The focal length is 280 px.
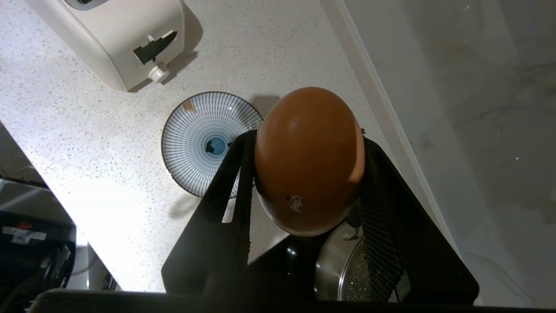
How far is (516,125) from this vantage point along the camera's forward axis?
416 millimetres

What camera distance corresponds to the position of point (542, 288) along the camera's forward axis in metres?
0.51

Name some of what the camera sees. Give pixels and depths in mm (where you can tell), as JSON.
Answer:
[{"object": "striped plate", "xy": [209, 141], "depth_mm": 454}, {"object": "steel pan", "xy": [335, 265], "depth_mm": 448}, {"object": "brown egg", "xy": [309, 161]}]

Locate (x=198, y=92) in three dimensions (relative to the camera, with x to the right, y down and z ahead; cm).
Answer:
(-12.9, -10.2, 46.0)

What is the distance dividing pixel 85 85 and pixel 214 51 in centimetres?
19.8

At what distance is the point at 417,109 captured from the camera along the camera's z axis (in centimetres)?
54.5

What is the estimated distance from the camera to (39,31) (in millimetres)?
390

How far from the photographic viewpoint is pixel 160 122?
1.442 ft

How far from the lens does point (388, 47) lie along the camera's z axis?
0.54 meters

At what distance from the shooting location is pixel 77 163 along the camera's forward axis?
1.313 feet

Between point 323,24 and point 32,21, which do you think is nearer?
point 32,21

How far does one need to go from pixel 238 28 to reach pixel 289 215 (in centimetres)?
45.4

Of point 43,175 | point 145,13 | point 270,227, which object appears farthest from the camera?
point 270,227

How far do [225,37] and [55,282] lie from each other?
0.93 meters

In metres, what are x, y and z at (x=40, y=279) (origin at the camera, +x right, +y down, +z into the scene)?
(-0.708, 0.370, 0.835)

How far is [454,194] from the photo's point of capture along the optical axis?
565 mm

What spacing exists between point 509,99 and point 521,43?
3.06 inches

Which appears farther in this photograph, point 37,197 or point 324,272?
point 37,197
